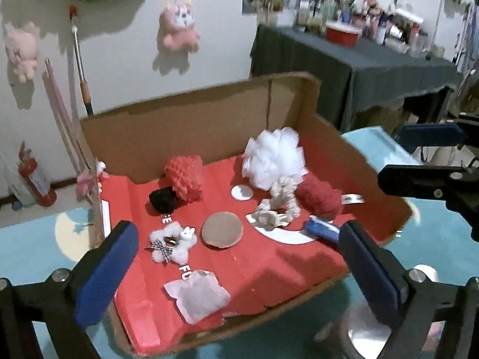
Question: From the wrist camera view, can you tell which is longer in reality, the white soft roll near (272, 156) or the red pouf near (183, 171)?
Answer: the white soft roll

Question: With respect to the red pouf, is the white soft roll on the right or the left as seen in the photo?
Answer: right

